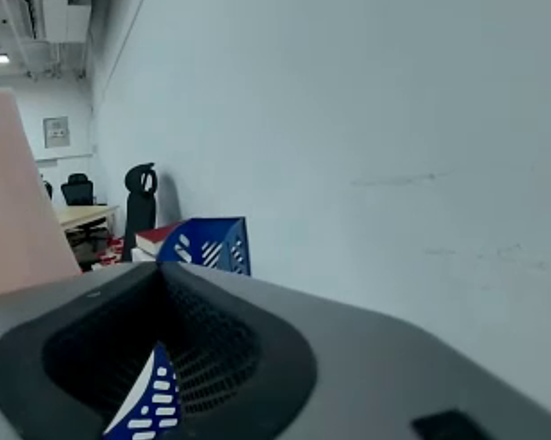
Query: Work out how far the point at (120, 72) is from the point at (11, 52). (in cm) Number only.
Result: 285.2
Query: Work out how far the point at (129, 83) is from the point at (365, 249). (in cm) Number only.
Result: 184.0
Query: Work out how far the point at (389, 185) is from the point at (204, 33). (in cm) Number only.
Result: 74.0
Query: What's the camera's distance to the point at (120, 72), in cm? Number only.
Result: 170.9
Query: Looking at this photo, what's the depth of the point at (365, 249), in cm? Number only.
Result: 58.1
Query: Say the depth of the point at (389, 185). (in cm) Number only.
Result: 50.7
